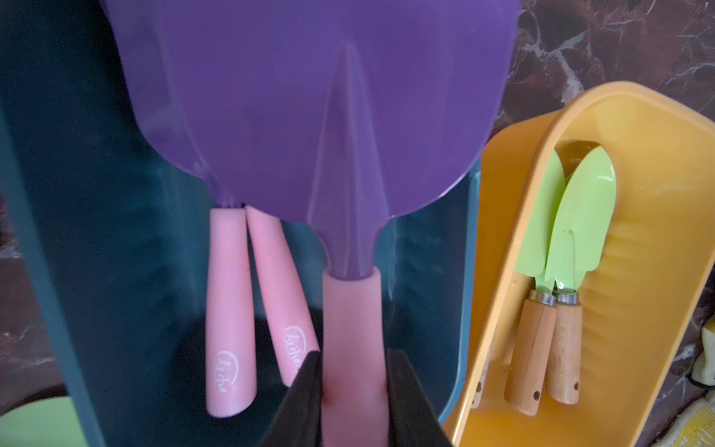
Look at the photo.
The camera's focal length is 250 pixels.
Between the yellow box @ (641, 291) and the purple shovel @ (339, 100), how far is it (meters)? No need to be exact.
Close to 0.27 meters.
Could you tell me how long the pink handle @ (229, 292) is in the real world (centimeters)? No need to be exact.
It's 10 centimeters long.
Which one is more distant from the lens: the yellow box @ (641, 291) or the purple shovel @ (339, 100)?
The yellow box, by depth.
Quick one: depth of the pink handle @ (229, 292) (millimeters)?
Around 131 millimeters.
